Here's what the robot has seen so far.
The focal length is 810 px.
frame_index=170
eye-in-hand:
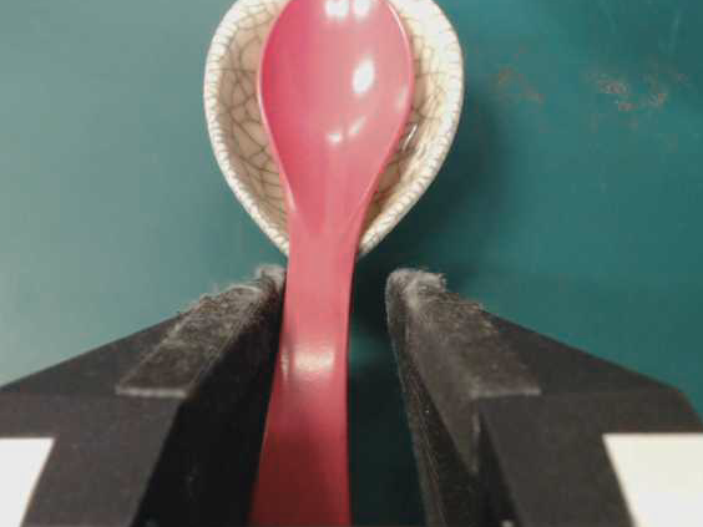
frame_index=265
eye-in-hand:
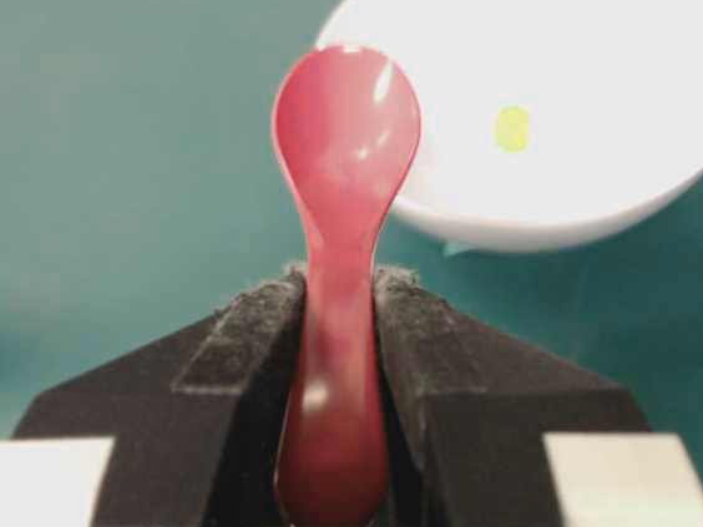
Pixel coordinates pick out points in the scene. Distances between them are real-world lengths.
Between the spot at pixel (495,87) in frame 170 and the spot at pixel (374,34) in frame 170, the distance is 0.049 m.
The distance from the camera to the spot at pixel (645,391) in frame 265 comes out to 0.277 m.
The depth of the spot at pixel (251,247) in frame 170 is 0.203 m.
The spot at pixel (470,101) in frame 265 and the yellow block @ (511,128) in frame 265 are 0.026 m apart.
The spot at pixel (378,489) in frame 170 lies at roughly 0.174 m from the camera.
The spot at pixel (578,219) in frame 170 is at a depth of 0.210 m.
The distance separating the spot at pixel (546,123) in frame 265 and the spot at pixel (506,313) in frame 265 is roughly 0.088 m.
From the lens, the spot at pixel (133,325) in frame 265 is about 0.329 m away.
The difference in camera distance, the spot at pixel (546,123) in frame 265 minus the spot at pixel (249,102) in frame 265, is -0.057 m.
